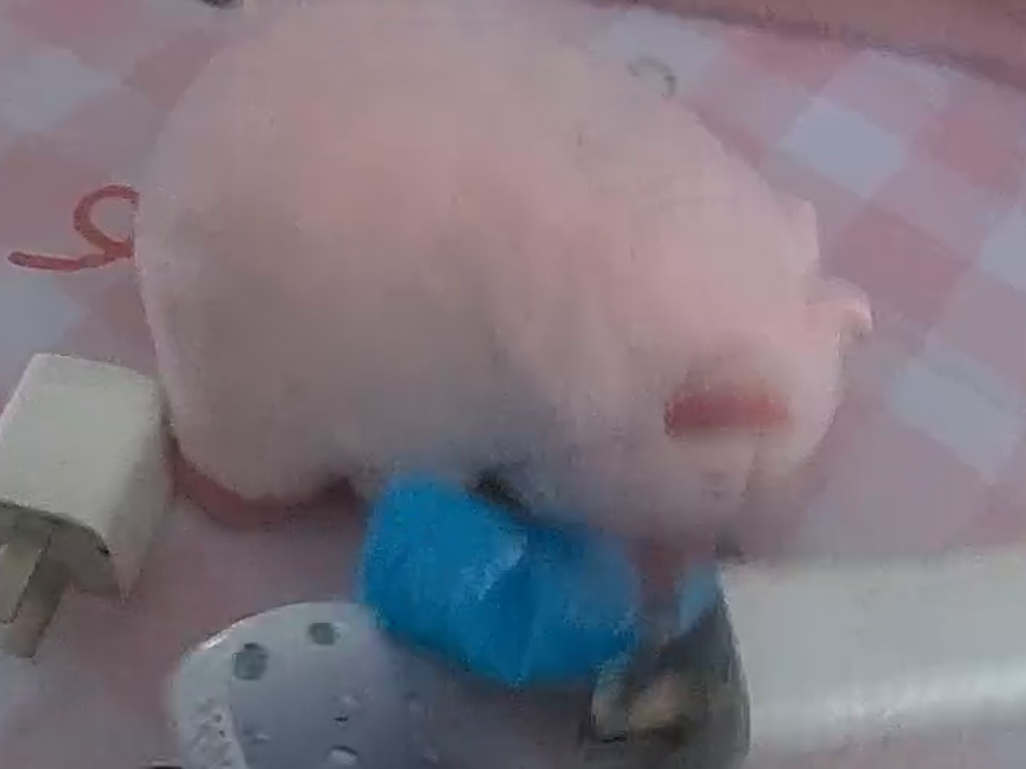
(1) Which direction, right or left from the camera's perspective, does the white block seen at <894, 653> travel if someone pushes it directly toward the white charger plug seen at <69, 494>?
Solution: Left.
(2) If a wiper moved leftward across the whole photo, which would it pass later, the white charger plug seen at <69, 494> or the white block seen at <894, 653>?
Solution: The white charger plug.
